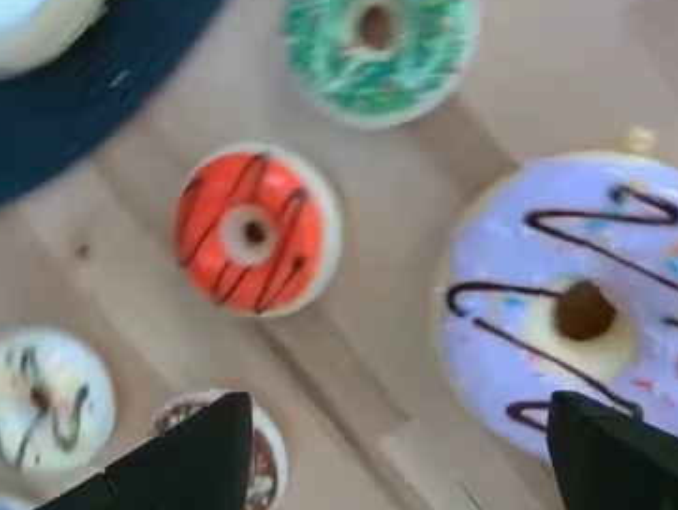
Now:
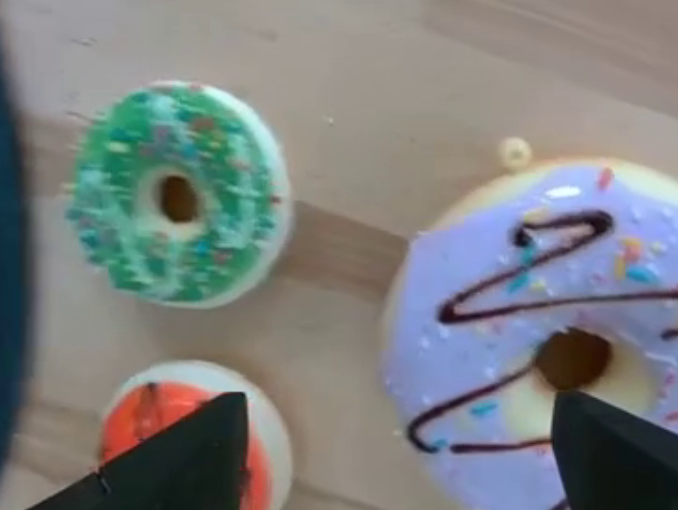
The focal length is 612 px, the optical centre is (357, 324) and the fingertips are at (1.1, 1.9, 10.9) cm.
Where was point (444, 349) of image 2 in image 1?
[515, 243]
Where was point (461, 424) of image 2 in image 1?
[492, 305]
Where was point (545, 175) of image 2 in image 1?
[653, 165]
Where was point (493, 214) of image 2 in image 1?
[606, 169]
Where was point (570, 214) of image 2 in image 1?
[661, 198]
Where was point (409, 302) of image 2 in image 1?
[509, 197]
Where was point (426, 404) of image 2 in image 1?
[478, 276]
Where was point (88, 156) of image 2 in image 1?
out of view
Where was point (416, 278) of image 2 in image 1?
[526, 183]
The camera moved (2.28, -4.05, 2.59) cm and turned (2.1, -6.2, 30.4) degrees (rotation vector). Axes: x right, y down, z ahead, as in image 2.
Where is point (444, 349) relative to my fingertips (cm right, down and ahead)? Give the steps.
Match in image 1: (515, 243)
Lens distortion: small
With the camera's turn undone = (515, 243) rotated by (-2.1, 6.2, -30.4) degrees = (524, 175)
Parallax in y = 175 − 349 = -174 px
Pixels from centre = 175 − 324 = -149 px
Depth = (focal length × move down − pixels from centre × move ahead) / parallax = (612 × (-4.05) − (-149) × 2.59) / (-174) = (-2478.6 − (-385.91)) / (-174) = -2092.69 / (-174) = 12.0 cm
Right of the camera = (x − centre x) × depth / focal length = (444 − 357) × 12.0 / 612 = 1.7 cm
Down from the camera = (y − centre y) × depth / focal length = (349 − 324) × 12.0 / 612 = 0.5 cm
Offset = (right, down, depth) − fingertips = (1.7, 0.5, 12.0) − (1.1, 1.9, 10.9) = (0.6, -1.4, 1.1) cm
Between the fingers? no
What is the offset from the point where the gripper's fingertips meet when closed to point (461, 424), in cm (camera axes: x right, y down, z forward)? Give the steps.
Match in image 1: (492, 305)
Lens distortion: small
With the camera's turn undone = (492, 305) rotated by (-2.1, 6.2, -30.4) degrees = (536, 241)
Parallax in y = 241 − 424 = -183 px
Pixels from centre = 241 − 324 = -83 px
Depth = (focal length × move down − pixels from centre × move ahead) / parallax = (612 × (-4.05) − (-83) × 2.59) / (-183) = (-2478.6 − (-214.97)) / (-183) = -2263.63 / (-183) = 12.4 cm
Right of the camera = (x − centre x) × depth / focal length = (461 − 357) × 12.4 / 612 = 2.1 cm
Down from the camera = (y − centre y) × depth / focal length = (424 − 324) × 12.4 / 612 = 2.0 cm
Offset = (right, down, depth) − fingertips = (2.1, 2.0, 12.4) − (1.1, 1.9, 10.9) = (1.0, 0.1, 1.5) cm
Between the fingers? maybe
